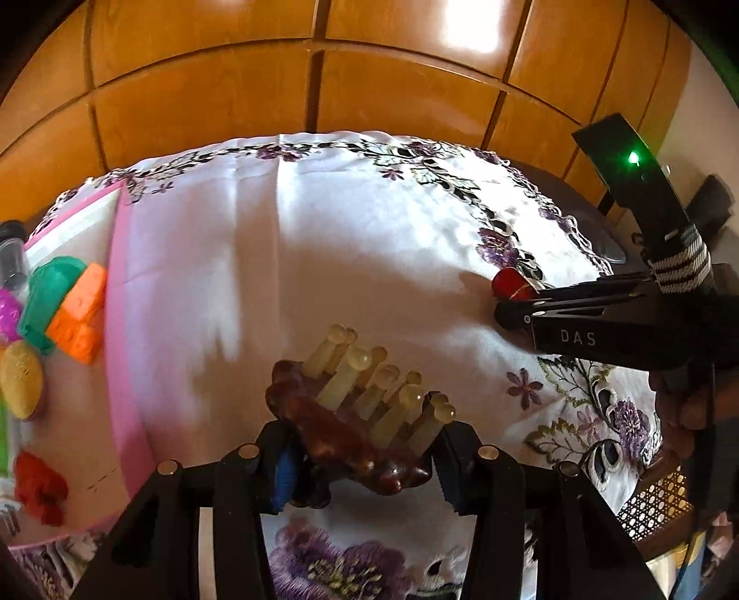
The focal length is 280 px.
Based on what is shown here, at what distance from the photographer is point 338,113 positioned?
39.0 cm

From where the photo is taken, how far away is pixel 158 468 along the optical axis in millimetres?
60

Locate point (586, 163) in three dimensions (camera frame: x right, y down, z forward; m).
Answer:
(0.720, -0.524, 0.608)

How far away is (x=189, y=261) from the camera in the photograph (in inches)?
6.63

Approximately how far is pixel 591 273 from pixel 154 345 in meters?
0.42

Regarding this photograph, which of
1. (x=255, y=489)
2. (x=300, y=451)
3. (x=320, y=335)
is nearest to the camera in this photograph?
(x=255, y=489)

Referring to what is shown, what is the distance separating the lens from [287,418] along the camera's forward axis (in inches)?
3.27

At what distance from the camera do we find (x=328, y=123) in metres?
0.40

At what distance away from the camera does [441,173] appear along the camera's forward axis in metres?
0.33

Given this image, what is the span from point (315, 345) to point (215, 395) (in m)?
0.06

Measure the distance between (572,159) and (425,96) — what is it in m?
0.56

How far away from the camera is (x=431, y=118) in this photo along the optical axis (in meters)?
0.44

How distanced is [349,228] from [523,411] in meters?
0.18

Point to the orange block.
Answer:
(80, 315)

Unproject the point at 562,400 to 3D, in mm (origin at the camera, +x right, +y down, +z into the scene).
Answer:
(128, 51, 150)

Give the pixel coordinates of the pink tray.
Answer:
[120, 369]

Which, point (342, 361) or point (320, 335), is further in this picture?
point (320, 335)

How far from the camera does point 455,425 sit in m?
0.09

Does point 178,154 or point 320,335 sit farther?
point 178,154
